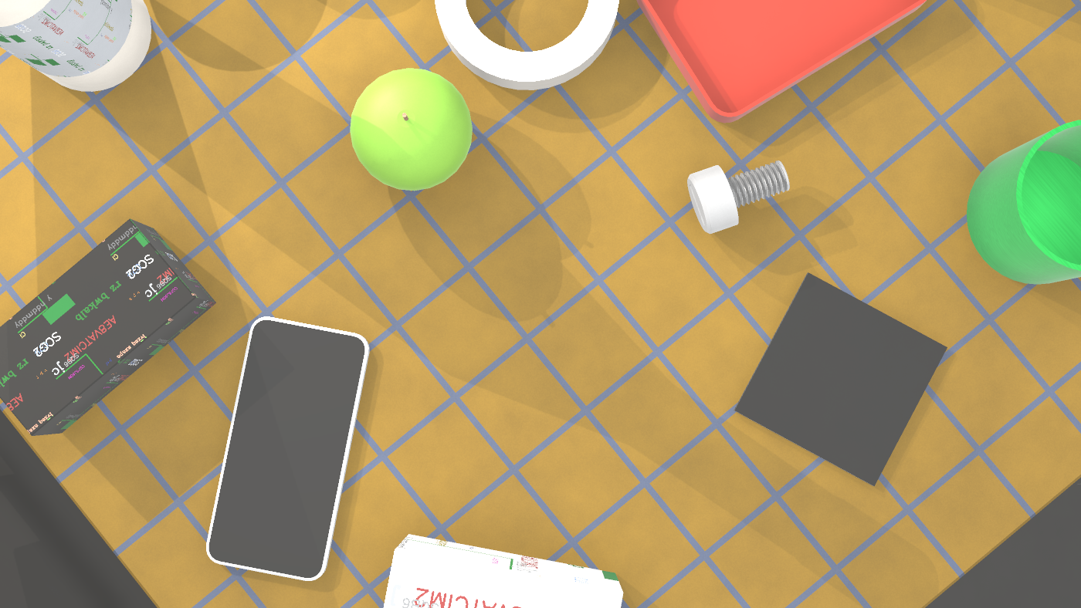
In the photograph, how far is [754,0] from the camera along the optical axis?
33.22 inches

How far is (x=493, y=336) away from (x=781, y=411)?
18.1 centimetres

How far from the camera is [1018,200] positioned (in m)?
0.751

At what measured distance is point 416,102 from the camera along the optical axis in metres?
0.777

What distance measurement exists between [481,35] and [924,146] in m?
0.281

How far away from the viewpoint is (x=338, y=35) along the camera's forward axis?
845mm

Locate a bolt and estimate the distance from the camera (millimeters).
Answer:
(732, 193), 801 millimeters

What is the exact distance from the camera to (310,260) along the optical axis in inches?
32.95

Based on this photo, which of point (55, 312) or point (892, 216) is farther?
point (892, 216)

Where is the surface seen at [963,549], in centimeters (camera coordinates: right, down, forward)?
(25.6, 14.9, 82.6)

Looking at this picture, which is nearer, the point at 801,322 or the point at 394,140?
the point at 394,140

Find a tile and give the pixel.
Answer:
(840, 379)

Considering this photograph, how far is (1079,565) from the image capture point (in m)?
1.480

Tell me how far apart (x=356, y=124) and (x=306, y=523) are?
240mm

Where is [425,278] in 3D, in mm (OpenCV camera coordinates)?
(-70, -16, 836)

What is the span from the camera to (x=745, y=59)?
0.841m

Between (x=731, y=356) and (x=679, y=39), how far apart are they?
198 mm

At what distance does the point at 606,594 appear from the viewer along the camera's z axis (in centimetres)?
74.4
